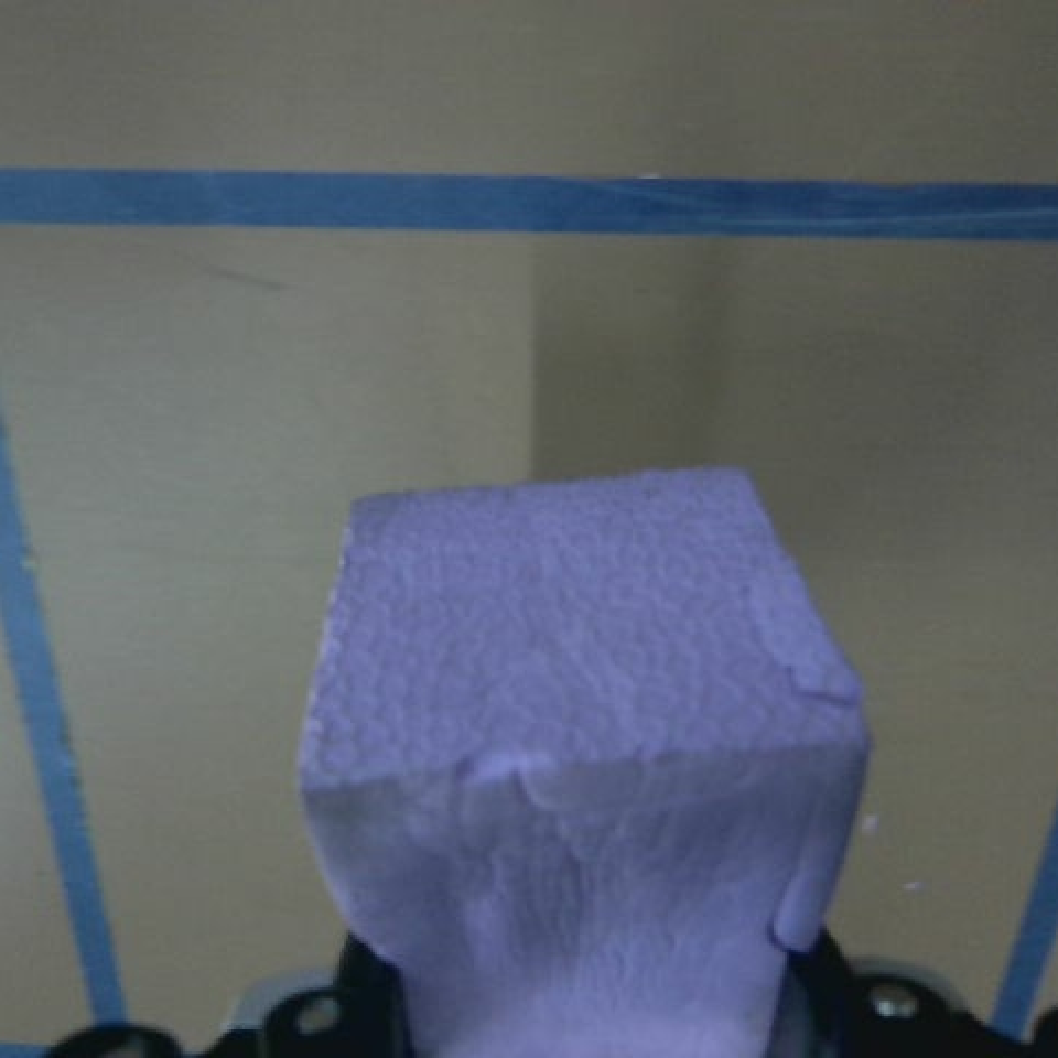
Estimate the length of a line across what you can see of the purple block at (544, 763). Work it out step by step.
Physical size ≈ 6.0 cm
Endpoints: (300, 763), (865, 763)
Size in pixels = 865 - 300 = 565 px
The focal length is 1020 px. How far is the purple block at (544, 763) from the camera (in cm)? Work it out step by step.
Distance from the camera = focal length * physical size / size in pixels = 1020 * 6.0 / 565 = 10.8 cm
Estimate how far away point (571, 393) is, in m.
0.20
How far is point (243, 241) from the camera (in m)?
0.19
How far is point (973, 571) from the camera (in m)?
0.21
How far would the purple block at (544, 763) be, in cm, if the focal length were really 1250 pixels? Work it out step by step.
Distance from the camera = focal length * physical size / size in pixels = 1250 * 6.0 / 565 = 13.3 cm
